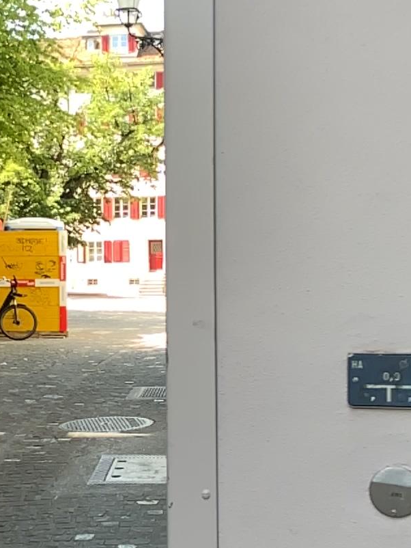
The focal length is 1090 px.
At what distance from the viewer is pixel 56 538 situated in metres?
4.72

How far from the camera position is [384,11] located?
1502 mm

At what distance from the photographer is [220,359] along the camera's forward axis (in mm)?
1541

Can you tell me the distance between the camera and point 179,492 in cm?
156

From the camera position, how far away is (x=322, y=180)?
4.98 ft

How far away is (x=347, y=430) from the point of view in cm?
151

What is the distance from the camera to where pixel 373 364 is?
1.50 meters

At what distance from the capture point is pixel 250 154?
1537mm

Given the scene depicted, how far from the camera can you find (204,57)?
60.9 inches
